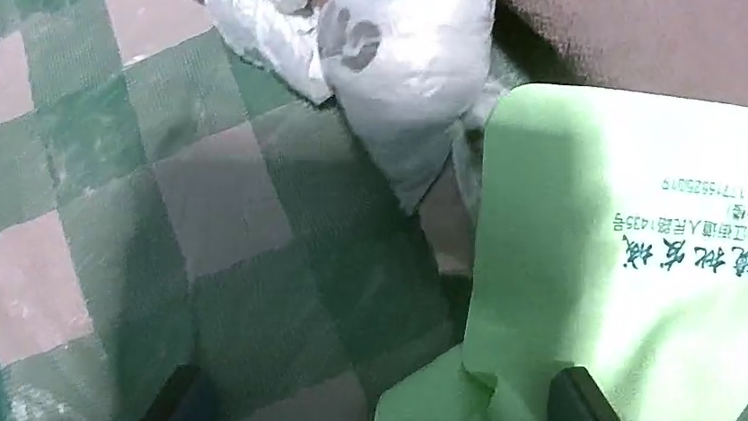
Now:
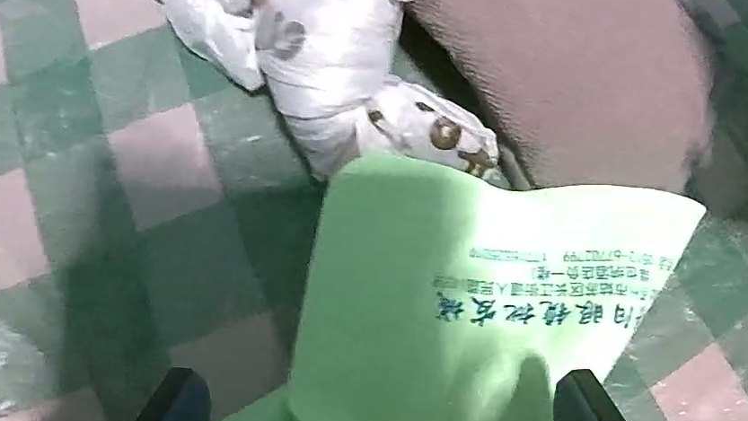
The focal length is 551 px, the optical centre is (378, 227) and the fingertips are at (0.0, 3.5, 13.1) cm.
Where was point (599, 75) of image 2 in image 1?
[725, 65]
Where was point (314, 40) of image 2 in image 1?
[392, 44]
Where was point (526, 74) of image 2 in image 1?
[648, 68]
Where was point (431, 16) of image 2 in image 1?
[531, 4]
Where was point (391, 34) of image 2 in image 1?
[487, 30]
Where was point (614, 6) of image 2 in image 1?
out of view
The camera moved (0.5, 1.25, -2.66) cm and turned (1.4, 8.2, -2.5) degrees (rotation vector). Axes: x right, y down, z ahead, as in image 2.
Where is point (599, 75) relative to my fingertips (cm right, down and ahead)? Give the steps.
Same point in image 1: (725, 65)
Lens distortion: too large to triangulate
Estimated depth ≈ 14.9 cm
Right of the camera ≈ 6.5 cm
Down from the camera ≈ -4.5 cm
From the fingertips = (right, down, depth) - fingertips = (6.5, -4.5, 14.9) - (0.0, 3.5, 13.1) = (6.5, -8.0, 1.8) cm
Between the fingers? no
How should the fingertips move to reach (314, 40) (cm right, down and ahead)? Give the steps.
Same point in image 1: (392, 44)
Lens distortion: too large to triangulate
Estimated depth ≈ 12.7 cm
Right of the camera ≈ -1.5 cm
Down from the camera ≈ -4.5 cm
From the fingertips = (right, down, depth) - fingertips = (-1.5, -4.5, 12.7) - (0.0, 3.5, 13.1) = (-1.5, -8.0, -0.4) cm
Between the fingers? no
